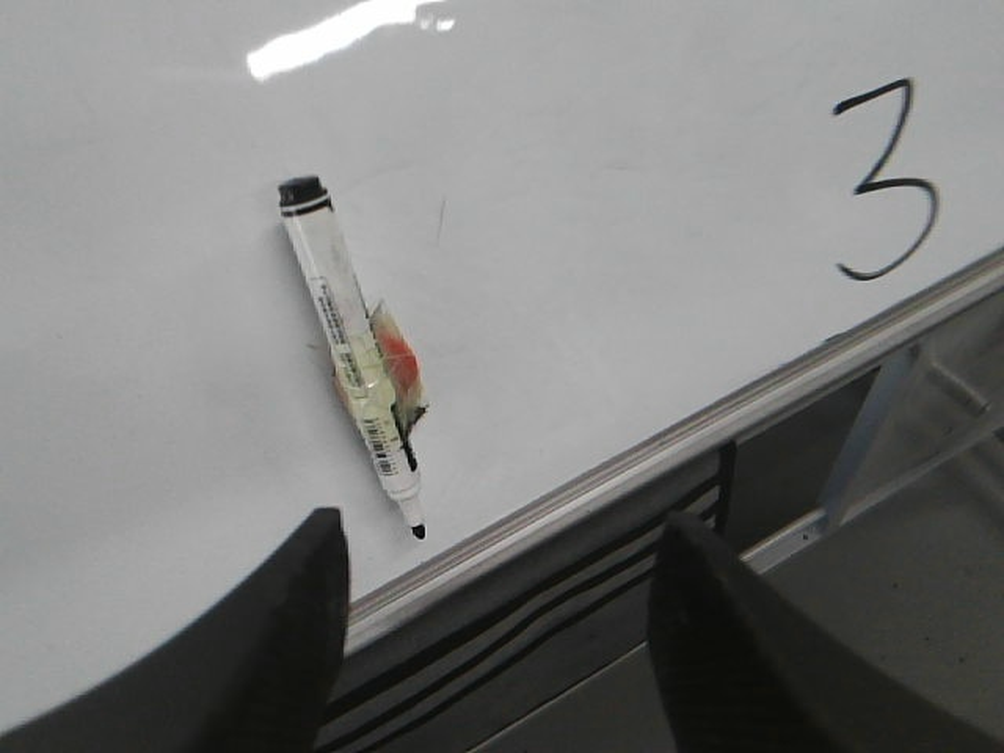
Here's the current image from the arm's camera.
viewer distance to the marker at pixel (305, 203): 23 cm
